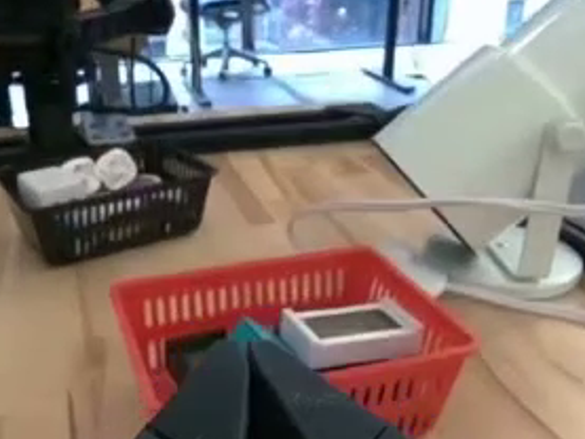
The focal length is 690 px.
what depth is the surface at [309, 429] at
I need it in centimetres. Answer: 7.5 cm
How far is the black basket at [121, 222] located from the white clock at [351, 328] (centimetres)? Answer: 23.1 cm
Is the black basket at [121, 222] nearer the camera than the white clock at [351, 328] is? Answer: No
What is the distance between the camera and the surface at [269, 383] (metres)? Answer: 0.088 m
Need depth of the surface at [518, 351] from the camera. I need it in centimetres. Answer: 41.6 cm
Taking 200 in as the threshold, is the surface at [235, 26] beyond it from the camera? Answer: No
